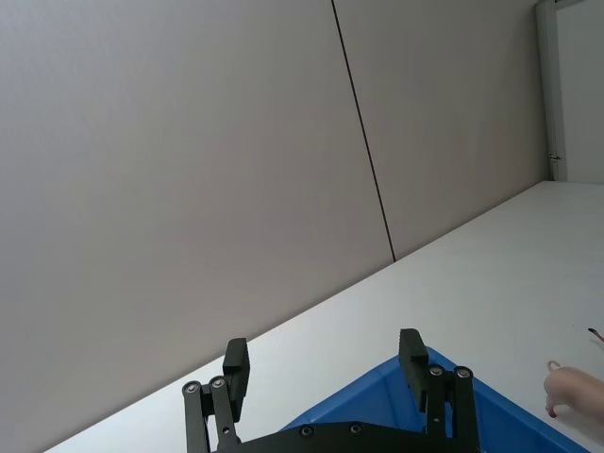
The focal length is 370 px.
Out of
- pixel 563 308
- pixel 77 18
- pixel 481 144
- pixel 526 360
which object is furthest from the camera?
pixel 481 144

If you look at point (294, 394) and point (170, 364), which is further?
point (170, 364)

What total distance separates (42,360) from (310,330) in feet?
1.102

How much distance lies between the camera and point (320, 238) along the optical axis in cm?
59.3

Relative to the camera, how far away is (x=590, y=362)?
1.171 feet

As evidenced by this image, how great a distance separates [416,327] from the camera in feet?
1.581

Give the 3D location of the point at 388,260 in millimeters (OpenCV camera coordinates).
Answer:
(151, 70, 663)

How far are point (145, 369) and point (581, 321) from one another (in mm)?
538

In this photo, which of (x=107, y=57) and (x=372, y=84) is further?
(x=372, y=84)

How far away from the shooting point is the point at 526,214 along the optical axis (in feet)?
2.268

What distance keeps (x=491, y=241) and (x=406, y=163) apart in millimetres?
198

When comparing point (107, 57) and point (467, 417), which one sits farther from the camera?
point (107, 57)

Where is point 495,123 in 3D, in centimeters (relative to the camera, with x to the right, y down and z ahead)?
(37.5, -19.0, 72.0)

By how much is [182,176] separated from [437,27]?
0.489 metres

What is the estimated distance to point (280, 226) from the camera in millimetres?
559

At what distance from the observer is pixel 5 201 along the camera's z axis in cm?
40.2

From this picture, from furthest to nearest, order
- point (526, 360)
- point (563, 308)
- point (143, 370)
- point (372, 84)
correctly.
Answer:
point (372, 84), point (143, 370), point (563, 308), point (526, 360)

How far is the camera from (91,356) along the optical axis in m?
0.465

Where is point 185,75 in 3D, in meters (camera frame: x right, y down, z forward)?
(-0.150, -0.184, 0.469)

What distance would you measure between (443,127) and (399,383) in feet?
1.606

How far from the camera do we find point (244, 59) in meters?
0.499

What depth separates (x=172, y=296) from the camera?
0.501m

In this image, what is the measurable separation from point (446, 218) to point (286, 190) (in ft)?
1.127
